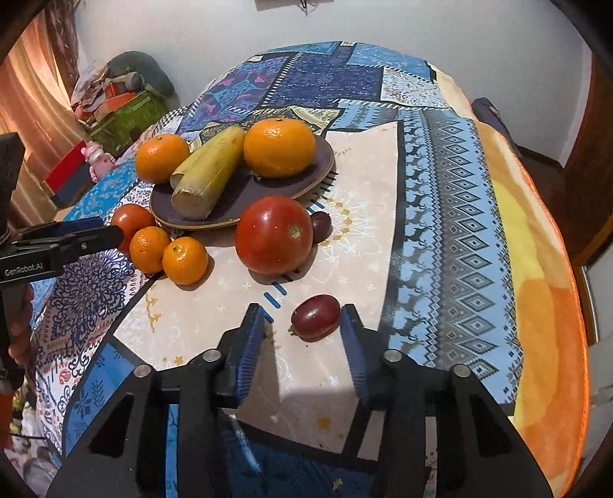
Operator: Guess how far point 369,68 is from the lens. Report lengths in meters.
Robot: I'd say 0.362 m.
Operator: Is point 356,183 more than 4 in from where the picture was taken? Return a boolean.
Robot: True
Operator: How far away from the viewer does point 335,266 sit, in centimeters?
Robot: Looks like 15.1 cm.
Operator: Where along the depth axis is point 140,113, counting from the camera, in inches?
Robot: 42.6 in from the camera.
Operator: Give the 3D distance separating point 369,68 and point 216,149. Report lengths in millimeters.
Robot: I get 404 mm.
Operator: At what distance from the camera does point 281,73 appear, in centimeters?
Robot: About 40.3 cm from the camera.
